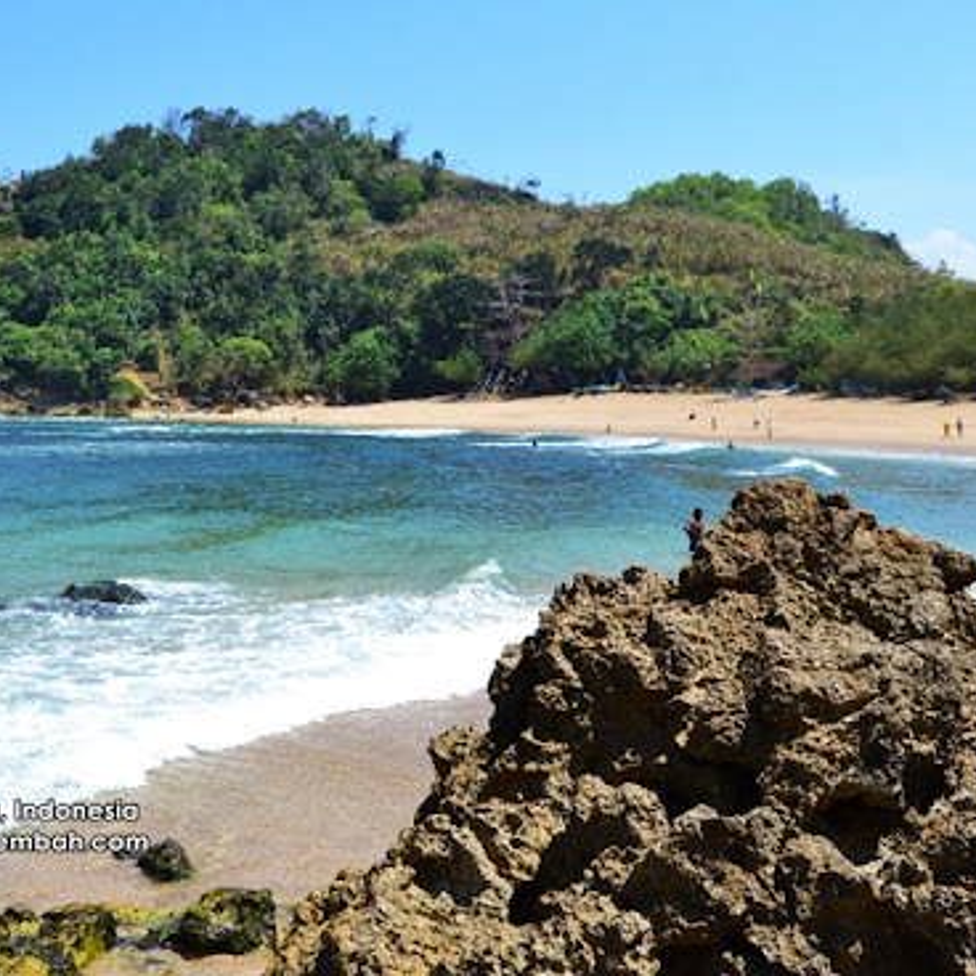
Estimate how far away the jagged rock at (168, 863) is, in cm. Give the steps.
Edge pixels: (135, 864), (192, 864)
Physical size ≈ 34.8 cm
Size in the image = 192 - 135 = 57 px
Focal length ≈ 1220 px
Depth = focal length · physical size / size in the image = 1220 · 34.8 / 57 = 744.8 cm
